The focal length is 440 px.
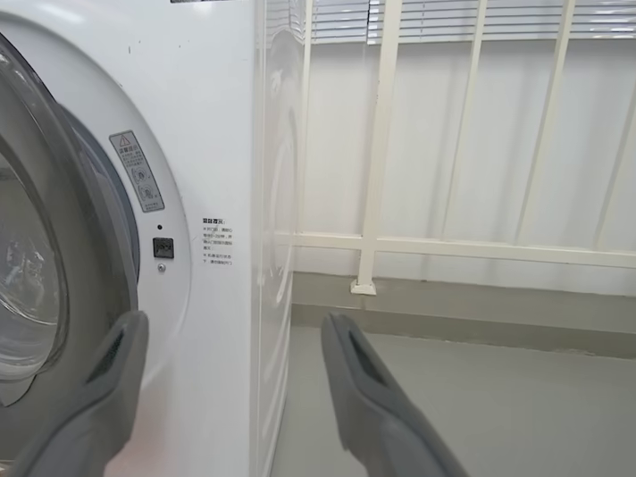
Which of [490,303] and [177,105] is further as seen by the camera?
[490,303]

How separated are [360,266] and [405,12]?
0.68 meters

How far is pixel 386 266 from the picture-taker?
1.49m

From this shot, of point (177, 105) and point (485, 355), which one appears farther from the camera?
point (485, 355)

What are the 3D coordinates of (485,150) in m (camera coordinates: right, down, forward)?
(0.447, -0.240, 1.333)

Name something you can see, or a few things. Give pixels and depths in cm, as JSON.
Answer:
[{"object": "white railing", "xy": [382, 111], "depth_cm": 118.6}]

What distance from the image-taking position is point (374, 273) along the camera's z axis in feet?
4.88

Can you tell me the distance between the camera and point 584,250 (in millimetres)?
1345

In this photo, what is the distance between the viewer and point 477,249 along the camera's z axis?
4.392 feet

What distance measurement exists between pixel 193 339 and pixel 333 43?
99.5 centimetres

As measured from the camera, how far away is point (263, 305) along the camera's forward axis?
0.52 meters

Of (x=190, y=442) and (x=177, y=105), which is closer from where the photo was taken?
(x=177, y=105)

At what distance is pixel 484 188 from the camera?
1362 mm

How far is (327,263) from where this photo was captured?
1445mm

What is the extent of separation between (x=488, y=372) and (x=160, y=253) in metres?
0.95

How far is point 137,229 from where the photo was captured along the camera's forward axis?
1.491 ft

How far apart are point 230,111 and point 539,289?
134.1 cm

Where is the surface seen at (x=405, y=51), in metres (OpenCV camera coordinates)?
(0.227, -0.500, 1.260)
